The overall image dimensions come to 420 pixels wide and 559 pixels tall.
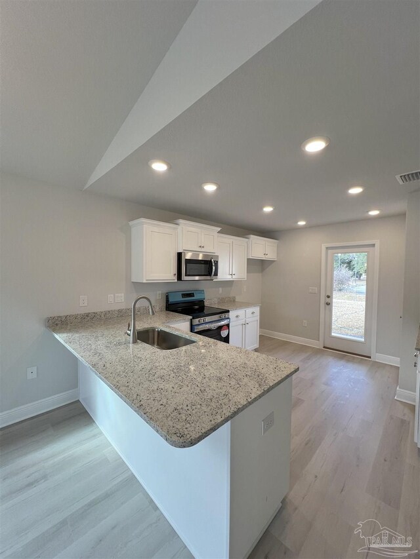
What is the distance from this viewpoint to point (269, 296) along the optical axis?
17.1 ft

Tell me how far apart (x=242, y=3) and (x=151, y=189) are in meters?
1.78

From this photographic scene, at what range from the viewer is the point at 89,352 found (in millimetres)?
1529

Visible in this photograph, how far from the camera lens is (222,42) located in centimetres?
102

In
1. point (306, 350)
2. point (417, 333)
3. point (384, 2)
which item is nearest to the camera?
point (384, 2)

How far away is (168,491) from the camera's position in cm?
130

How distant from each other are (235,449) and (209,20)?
1.99m

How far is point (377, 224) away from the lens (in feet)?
12.1

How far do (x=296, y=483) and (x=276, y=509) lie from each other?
0.29m

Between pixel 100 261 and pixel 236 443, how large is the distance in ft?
8.14

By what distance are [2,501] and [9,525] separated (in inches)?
8.6

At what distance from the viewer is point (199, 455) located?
1.08 metres

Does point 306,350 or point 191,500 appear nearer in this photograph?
point 191,500

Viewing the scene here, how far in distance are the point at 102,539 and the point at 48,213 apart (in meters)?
2.69

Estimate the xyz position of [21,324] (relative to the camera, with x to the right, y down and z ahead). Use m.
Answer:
(-1.91, 0.45, 2.22)

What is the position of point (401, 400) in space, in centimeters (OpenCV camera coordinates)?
(225, 142, 257)

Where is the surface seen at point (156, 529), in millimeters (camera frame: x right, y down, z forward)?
(-313, 1464, 1283)

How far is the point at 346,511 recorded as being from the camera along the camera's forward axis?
54.2 inches

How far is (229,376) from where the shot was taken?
1190 millimetres

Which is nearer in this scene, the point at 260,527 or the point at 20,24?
the point at 20,24

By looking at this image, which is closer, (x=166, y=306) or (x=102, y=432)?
(x=102, y=432)

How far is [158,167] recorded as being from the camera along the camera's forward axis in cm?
194

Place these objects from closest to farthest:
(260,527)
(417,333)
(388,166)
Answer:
(260,527)
(388,166)
(417,333)
